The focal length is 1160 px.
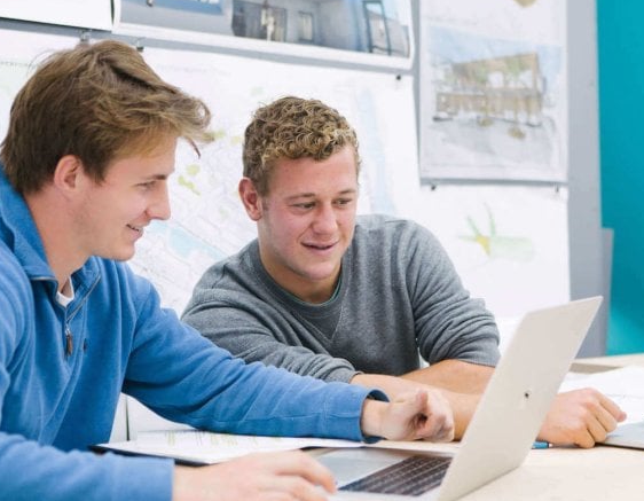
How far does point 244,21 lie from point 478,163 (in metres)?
0.82

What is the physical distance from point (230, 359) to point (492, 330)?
1.90 feet

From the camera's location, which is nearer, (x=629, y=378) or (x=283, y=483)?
(x=283, y=483)

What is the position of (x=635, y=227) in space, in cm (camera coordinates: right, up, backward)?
(101, 7, -370)

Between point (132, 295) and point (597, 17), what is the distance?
2.62 m

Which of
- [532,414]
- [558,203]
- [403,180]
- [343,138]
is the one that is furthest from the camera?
[558,203]

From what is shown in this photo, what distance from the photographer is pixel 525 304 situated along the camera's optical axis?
2.91 metres

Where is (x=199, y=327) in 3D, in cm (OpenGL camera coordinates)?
(-19, -12, -177)

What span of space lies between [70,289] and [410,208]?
135 centimetres

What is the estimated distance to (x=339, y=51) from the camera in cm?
245

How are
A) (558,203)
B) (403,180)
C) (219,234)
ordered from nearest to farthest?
(219,234), (403,180), (558,203)

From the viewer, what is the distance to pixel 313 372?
64.1 inches

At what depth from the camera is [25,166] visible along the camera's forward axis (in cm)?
126

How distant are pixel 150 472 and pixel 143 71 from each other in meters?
0.49

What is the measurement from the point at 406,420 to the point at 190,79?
982 mm

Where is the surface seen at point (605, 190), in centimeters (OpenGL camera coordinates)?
(92, 19, -373)

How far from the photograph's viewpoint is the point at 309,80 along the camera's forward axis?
2375 mm

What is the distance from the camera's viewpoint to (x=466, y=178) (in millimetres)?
2796

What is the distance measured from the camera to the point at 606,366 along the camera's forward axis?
2.35 metres

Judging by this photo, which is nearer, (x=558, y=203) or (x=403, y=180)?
(x=403, y=180)

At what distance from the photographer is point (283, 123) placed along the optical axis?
5.88 feet

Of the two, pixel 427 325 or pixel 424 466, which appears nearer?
pixel 424 466

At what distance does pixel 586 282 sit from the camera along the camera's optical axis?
10.5 ft
